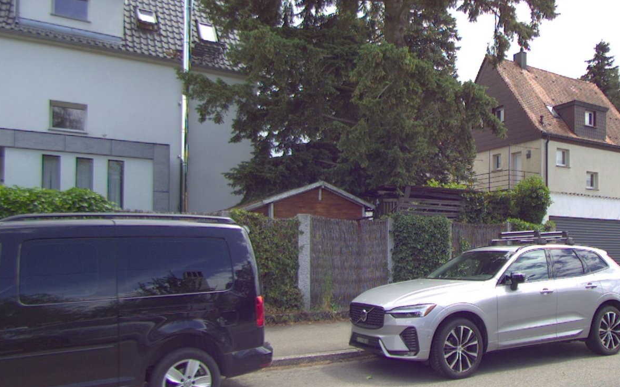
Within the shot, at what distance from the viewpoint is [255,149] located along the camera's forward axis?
15.4 m

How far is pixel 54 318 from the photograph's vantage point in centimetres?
463

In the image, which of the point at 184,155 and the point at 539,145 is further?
the point at 539,145

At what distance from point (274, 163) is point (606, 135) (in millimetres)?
21287

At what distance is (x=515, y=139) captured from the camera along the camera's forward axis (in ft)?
83.3

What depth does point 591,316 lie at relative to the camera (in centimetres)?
702

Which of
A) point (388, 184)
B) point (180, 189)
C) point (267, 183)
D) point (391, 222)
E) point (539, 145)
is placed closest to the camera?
point (391, 222)

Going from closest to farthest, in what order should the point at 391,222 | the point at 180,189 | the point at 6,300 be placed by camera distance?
the point at 6,300
the point at 391,222
the point at 180,189

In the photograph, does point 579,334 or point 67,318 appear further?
point 579,334

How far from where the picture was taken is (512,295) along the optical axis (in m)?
6.44

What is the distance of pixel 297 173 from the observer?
1710cm

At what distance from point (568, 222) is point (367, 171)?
20.0ft

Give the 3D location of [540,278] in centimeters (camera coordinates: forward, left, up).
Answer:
(677, -319, -113)

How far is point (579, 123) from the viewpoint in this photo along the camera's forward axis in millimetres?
25615

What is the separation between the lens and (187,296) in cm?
510

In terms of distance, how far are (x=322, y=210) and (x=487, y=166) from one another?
17445 millimetres

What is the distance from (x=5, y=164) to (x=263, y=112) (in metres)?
6.44

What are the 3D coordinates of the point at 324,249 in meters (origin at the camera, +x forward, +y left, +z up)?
(10.62, -0.32, -1.11)

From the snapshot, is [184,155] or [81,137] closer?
[81,137]

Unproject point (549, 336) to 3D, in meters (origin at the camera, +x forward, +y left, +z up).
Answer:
(6.73, -3.34, -1.92)

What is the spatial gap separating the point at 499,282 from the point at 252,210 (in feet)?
16.7

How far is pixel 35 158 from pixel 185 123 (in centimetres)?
464

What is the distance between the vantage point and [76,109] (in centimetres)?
1677
